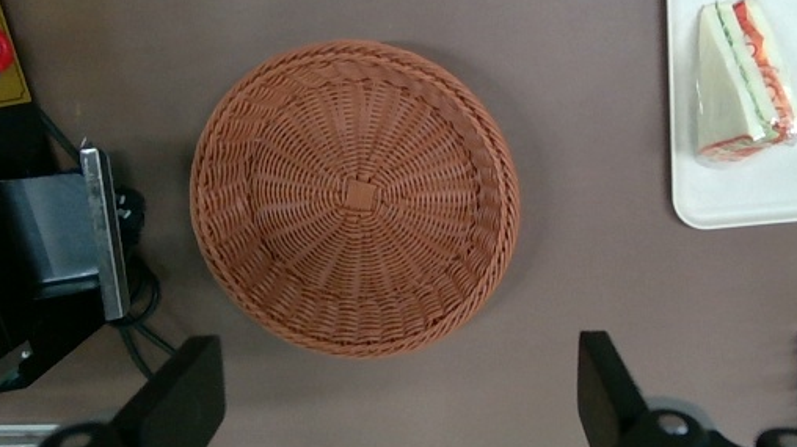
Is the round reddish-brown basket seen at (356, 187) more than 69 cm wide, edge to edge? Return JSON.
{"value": false}
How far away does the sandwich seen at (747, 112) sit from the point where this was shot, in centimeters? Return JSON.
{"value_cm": 49.4}
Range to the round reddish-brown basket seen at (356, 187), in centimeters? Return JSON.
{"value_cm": 57.6}
